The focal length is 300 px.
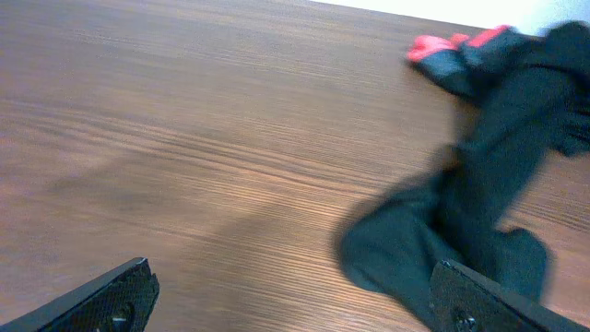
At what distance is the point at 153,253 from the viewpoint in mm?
220

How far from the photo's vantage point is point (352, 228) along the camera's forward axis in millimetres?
223

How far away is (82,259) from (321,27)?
17.35 inches

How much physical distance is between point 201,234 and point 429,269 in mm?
165

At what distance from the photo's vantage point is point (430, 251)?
19.8cm

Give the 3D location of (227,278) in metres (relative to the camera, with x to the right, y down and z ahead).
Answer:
(-0.046, 0.081, 0.212)

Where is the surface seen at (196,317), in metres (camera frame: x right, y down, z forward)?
(-0.062, 0.100, 0.194)

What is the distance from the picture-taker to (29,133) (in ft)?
0.933

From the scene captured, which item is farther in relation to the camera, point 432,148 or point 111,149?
point 432,148

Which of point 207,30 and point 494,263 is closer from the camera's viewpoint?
point 494,263

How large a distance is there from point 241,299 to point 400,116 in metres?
0.262

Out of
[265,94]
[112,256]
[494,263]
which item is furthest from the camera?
[265,94]

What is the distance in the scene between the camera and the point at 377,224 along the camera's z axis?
0.215 metres

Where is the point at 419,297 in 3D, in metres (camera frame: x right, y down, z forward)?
(0.083, 0.086, 0.193)

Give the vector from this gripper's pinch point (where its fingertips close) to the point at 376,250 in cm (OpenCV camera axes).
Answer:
(5.8, 2.4, 11.2)

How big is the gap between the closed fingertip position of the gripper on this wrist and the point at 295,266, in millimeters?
134

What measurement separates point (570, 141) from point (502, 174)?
0.431ft

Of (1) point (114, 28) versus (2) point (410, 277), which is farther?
(1) point (114, 28)

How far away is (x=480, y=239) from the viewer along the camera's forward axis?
19.8 centimetres

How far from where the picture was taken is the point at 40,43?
15.17 inches

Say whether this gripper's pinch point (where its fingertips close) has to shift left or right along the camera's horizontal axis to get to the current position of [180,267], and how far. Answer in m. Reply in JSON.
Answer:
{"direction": "left", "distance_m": 0.080}

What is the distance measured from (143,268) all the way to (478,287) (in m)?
0.092

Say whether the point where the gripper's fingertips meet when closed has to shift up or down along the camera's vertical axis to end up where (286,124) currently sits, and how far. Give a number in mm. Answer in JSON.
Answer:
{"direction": "up", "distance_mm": 79}

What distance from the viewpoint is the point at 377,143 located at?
1.036 feet

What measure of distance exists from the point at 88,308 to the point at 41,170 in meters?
0.261

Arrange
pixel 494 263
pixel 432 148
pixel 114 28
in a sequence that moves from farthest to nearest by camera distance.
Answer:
pixel 114 28
pixel 432 148
pixel 494 263

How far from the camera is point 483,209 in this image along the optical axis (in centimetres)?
21.3
